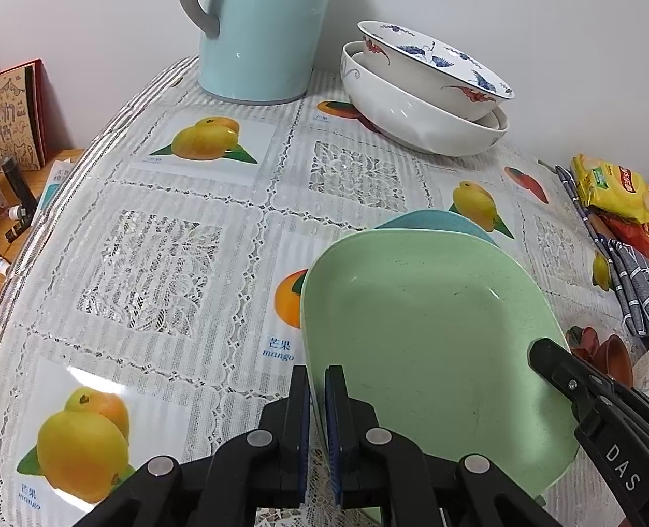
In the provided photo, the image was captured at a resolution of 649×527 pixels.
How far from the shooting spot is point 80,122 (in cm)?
40.8

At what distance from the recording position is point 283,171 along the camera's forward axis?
237 millimetres

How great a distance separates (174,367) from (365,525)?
0.127 metres

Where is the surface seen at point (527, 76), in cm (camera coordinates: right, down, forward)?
(30.8, -29.4, 35.1)

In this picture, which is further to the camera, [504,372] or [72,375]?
[504,372]

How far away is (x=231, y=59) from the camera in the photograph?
255mm

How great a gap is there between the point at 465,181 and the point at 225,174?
0.223 meters

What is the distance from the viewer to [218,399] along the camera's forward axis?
13.9cm

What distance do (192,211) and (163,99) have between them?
174mm

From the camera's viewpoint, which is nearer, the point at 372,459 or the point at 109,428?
the point at 372,459

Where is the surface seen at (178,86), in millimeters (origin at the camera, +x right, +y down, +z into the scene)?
(-159, -203, 290)

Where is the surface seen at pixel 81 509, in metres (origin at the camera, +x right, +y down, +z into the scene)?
(-0.117, 0.114, 0.082)

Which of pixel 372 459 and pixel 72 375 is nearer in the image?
pixel 372 459

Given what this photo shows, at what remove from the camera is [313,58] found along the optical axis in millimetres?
297

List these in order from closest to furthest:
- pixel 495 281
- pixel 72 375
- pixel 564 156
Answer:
pixel 72 375
pixel 495 281
pixel 564 156

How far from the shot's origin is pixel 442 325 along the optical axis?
159 millimetres

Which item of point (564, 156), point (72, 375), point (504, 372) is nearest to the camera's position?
point (72, 375)

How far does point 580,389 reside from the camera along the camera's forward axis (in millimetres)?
106

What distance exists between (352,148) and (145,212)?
185 millimetres

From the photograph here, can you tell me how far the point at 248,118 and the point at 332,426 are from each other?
0.274m

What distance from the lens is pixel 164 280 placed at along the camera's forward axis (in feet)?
0.541

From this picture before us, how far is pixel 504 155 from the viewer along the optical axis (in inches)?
15.33

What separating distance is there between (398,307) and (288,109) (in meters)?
0.240
